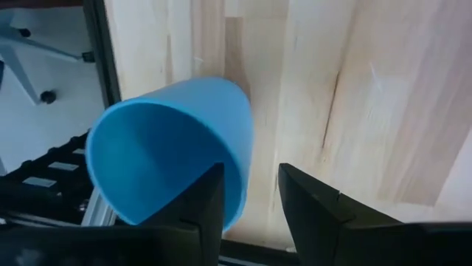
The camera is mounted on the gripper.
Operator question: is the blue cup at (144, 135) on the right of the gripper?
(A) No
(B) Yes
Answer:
A
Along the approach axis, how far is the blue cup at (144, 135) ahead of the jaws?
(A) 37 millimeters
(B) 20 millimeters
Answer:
A
